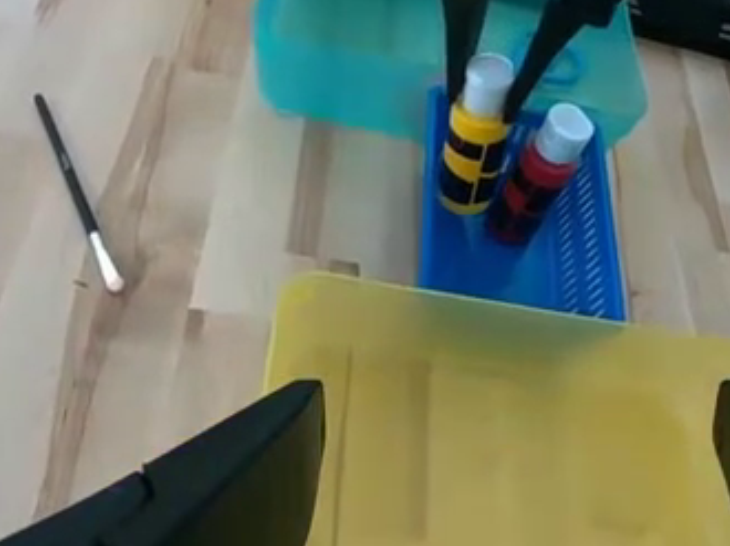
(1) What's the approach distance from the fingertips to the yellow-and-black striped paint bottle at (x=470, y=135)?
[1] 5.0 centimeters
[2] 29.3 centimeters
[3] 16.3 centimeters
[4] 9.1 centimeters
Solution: [2] 29.3 centimeters
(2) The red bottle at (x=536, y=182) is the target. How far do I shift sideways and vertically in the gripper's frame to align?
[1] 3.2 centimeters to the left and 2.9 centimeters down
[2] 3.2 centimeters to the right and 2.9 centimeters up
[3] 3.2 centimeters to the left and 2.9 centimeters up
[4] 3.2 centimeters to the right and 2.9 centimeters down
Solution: [4] 3.2 centimeters to the right and 2.9 centimeters down
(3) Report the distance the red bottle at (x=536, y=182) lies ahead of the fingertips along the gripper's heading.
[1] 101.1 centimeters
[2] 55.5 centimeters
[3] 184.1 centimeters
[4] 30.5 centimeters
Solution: [4] 30.5 centimeters
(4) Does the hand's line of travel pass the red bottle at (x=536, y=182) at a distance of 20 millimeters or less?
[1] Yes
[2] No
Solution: [2] No
